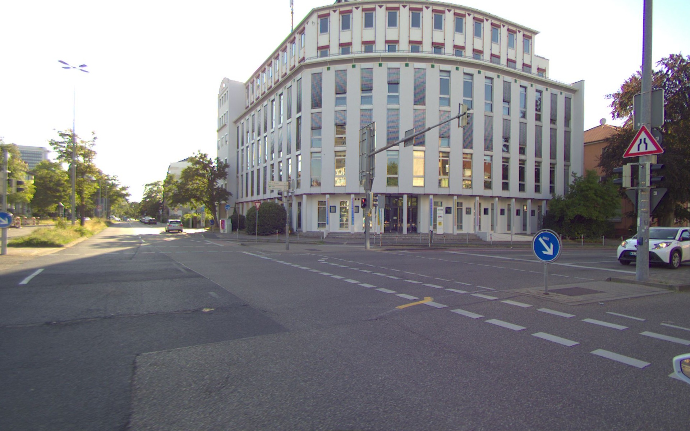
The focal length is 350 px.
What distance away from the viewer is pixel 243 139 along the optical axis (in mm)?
49902

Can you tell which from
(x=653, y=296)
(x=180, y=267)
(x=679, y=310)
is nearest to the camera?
(x=679, y=310)

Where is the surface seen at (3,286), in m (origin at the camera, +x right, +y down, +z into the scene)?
(-6.94, 1.31, 7.13)

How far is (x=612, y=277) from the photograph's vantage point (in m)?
9.36

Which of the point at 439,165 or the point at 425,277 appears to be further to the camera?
the point at 439,165

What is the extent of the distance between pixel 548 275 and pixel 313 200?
87.9 ft

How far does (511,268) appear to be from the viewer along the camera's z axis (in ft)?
37.6

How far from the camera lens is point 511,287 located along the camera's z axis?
783 cm

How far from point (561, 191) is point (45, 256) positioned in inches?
1508

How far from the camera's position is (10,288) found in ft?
23.0

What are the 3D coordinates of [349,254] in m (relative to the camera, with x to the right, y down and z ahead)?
(0.09, 1.52, 15.26)

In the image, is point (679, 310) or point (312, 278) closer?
point (679, 310)

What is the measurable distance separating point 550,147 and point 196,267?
39.7 m

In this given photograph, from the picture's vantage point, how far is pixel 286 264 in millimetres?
11273

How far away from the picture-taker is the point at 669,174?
101 ft

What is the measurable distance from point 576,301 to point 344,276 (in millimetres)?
4989

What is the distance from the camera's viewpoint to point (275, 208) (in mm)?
35297

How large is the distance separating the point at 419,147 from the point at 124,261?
85.7 ft

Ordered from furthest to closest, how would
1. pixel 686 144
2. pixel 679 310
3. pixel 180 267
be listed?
pixel 686 144 → pixel 180 267 → pixel 679 310

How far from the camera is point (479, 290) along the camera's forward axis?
755cm

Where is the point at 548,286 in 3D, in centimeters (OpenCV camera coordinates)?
(453, 148, 797)

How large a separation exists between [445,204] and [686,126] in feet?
72.4

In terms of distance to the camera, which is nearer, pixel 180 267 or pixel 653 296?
pixel 653 296
